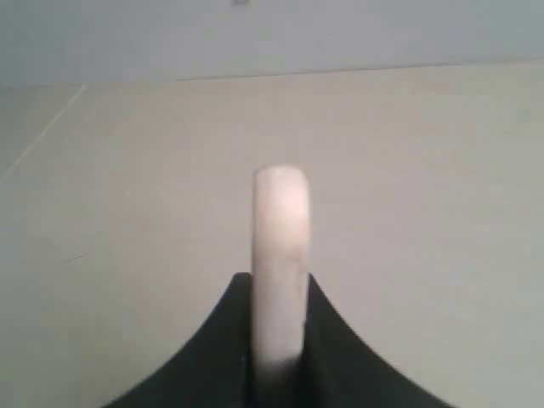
Operator: Which has the lower depth value, the spot at pixel 231,257 or the spot at pixel 290,221? Answer in JSON.
Robot: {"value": "spot at pixel 290,221"}
Operator: Distance of the spot at pixel 140,181 from the lens in meters? Answer in JSON.
Robot: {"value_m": 0.628}
Operator: Find the distance between the spot at pixel 231,257 and the spot at pixel 140,181. Give it in meters. Answer in JSON.
Robot: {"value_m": 0.240}
Operator: Which has more distance from the camera: the spot at pixel 440,130 or the spot at pixel 421,393? Answer in JSON.
Robot: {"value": "spot at pixel 440,130"}
